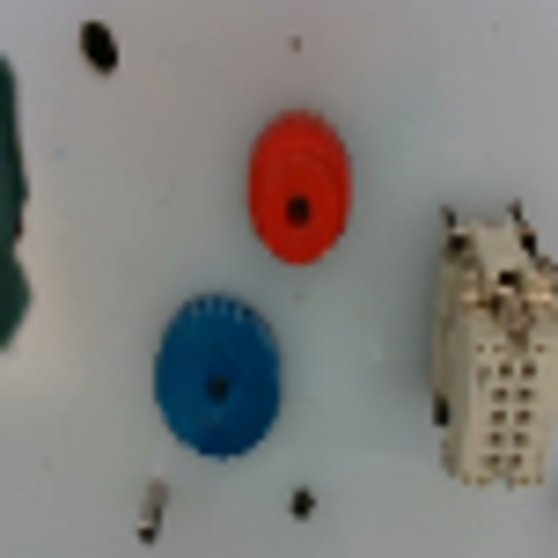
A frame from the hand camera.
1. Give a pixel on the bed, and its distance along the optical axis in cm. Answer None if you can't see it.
None
